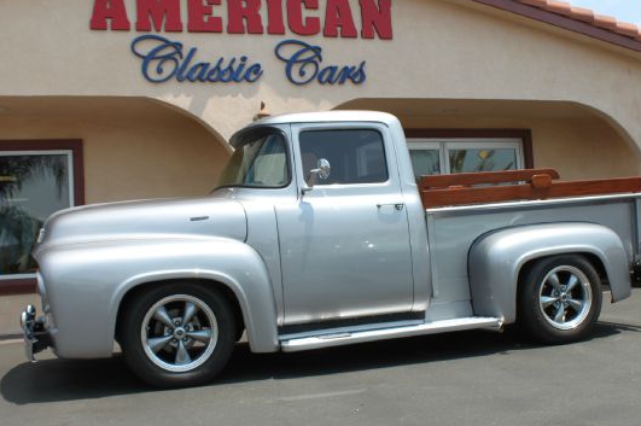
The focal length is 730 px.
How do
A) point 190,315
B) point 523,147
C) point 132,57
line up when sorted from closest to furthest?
point 190,315, point 132,57, point 523,147

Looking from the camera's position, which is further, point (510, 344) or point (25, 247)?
point (25, 247)

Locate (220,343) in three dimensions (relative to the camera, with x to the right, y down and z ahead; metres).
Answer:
(-0.75, 0.98, 5.51)

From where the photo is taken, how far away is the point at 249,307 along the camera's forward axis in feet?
18.1

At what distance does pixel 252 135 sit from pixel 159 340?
200 cm

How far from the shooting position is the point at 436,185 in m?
6.39

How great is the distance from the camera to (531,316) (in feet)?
20.6

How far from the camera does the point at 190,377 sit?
17.9 ft

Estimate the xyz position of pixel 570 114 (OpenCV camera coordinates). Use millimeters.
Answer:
(4045, -1603, 11764)

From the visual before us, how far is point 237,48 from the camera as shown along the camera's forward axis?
8820 mm

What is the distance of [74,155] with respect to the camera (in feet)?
32.3

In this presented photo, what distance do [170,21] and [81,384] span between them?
454cm

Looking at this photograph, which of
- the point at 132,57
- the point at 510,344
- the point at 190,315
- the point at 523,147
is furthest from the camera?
the point at 523,147

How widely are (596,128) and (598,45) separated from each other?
243 cm

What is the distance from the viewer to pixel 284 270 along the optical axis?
5.69m

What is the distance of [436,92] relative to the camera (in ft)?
31.6

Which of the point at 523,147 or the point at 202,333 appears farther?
the point at 523,147

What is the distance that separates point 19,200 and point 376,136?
574cm

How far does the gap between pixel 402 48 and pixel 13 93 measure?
15.5ft

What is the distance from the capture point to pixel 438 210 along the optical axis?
618 centimetres

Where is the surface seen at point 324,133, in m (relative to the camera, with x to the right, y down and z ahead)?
(0.03, -0.67, 6.12)

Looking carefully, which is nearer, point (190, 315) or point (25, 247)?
point (190, 315)

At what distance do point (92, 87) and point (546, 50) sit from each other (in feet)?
20.0
